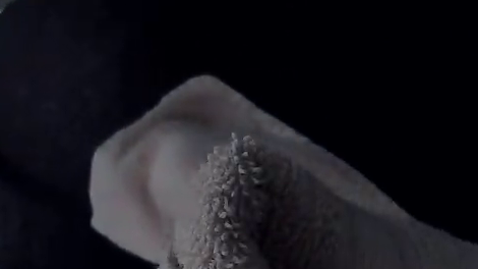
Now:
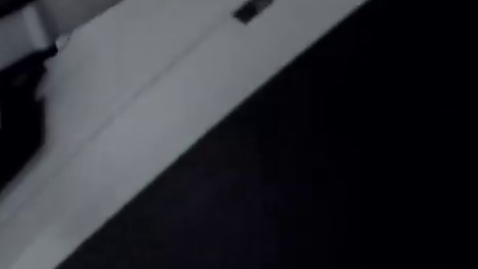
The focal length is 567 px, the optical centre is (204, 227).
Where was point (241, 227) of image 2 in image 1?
[64, 24]
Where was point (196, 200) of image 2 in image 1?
[28, 22]
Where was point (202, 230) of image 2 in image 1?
[36, 41]
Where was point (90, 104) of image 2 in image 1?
out of view
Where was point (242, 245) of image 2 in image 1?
[67, 36]
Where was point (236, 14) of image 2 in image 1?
out of view
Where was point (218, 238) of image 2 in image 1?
[48, 41]
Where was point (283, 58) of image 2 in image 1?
out of view
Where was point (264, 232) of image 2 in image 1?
[83, 19]
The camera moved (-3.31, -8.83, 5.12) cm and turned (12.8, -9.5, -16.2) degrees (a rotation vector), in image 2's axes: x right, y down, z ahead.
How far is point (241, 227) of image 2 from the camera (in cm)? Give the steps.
Match in image 1: (64, 24)
Lens distortion: too large to triangulate
Depth ≈ 43.6 cm
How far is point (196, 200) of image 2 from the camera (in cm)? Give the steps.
Match in image 1: (28, 22)
Lens distortion: too large to triangulate
Depth ≈ 48.8 cm
